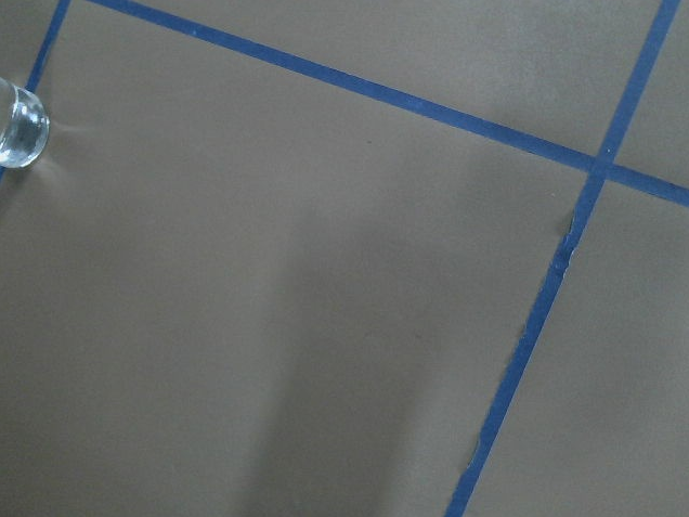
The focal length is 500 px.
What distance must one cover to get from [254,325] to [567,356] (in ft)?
0.659

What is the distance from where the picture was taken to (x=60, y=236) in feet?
1.217

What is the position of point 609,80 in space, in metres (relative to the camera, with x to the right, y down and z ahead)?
(0.162, -0.109, 0.305)

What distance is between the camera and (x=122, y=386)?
0.357 meters

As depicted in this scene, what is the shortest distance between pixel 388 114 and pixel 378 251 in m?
0.091

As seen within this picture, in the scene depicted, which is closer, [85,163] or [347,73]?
[347,73]

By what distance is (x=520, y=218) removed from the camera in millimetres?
312

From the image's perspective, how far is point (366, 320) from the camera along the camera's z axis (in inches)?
12.88

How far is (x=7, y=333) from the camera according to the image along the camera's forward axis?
0.376 m

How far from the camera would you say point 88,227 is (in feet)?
1.204

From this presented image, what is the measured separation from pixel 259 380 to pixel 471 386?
0.457ft

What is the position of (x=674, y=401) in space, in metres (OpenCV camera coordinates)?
(0.194, 0.084, 0.292)

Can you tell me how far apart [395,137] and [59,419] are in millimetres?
314

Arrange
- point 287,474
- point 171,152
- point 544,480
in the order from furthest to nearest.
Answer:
point 171,152, point 287,474, point 544,480

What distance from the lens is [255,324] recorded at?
1.118 ft

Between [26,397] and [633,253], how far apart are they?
1.404ft

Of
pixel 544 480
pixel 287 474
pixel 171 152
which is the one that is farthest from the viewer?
pixel 171 152

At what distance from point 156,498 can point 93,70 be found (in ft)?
1.022

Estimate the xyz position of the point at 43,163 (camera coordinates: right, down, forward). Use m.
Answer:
(-0.225, -0.072, 0.376)

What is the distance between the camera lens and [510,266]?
312 millimetres

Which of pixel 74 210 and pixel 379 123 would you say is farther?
pixel 74 210

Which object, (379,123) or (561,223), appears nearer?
(561,223)

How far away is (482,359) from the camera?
313mm
